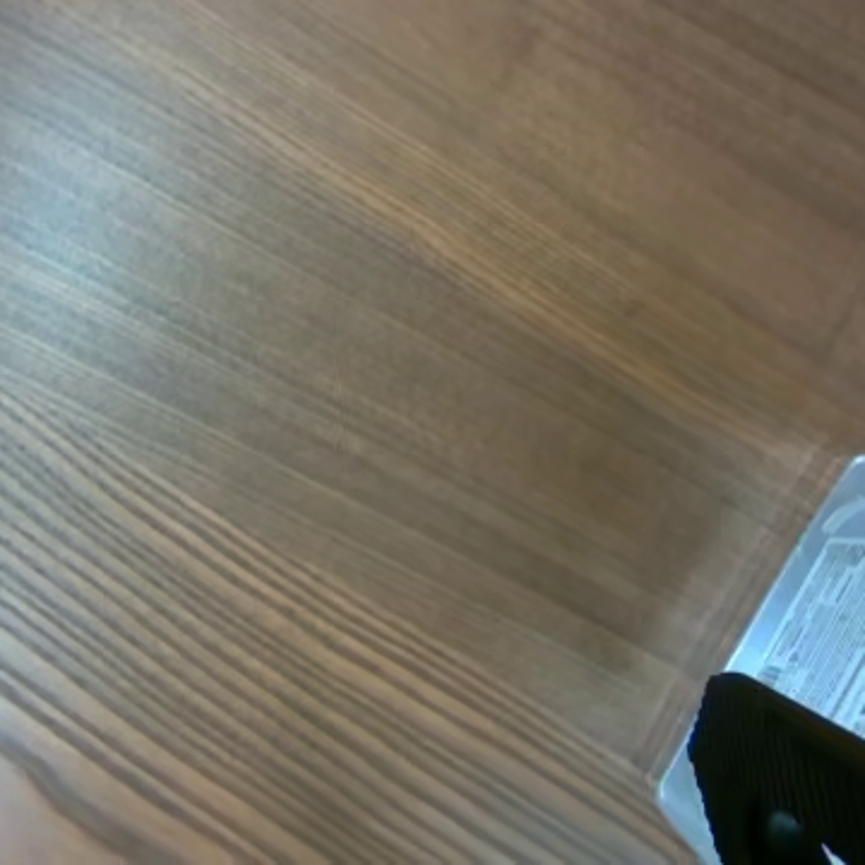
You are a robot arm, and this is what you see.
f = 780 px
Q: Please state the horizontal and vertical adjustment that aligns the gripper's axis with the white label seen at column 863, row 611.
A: Move 6.6 inches to the right and 3.3 inches down.
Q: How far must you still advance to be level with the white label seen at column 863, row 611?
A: The white label seen at column 863, row 611: 4.9 inches.
